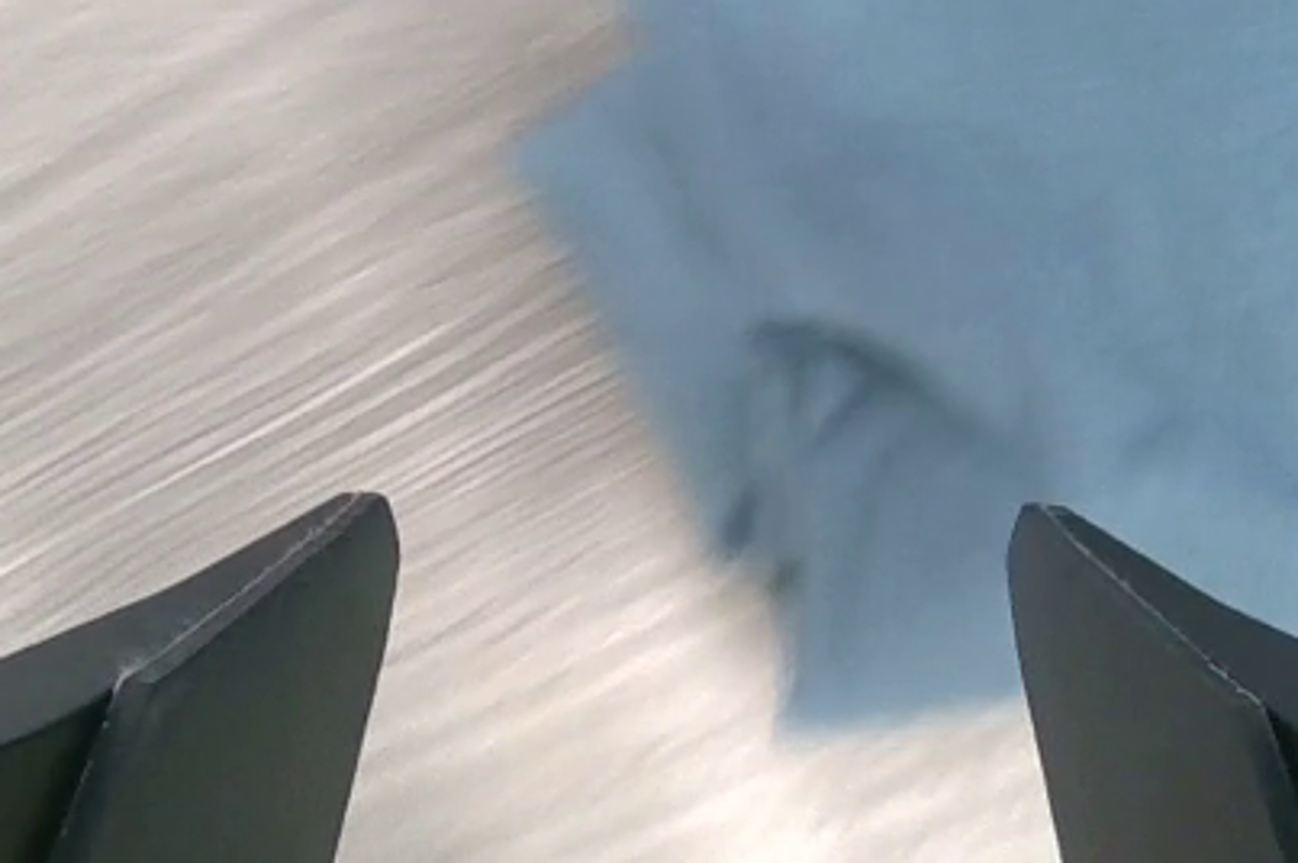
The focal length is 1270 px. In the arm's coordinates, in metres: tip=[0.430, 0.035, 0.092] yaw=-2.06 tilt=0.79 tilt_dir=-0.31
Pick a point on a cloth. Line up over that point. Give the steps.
Cloth: at (1173, 104)
Spot straight below the gripper: (757, 463)
Error right in the image ≈ 0.059 m
Error up in the image ≈ 0.055 m
Image right, in the arm's axes = (cos(yaw), sin(yaw)) = (cos(-2.06), sin(-2.06)) = (-0.470, -0.883)
Image up, in the arm's axes = (-sin(yaw), cos(yaw)) = (0.883, -0.470)
Move = error right · image right + error up · image up = 0.059 · (-0.470, -0.883) + 0.055 · (0.883, -0.470) = (0.021, -0.078) m
Target = tip + move = (0.430, 0.035) + (0.021, -0.078) = (0.451, -0.043) m
Distance to move = √(0.021² + (-0.078)²) = 0.081 m
Lined up before the move (within 0.02 m)? 0.081 ≥ 0.02, so no
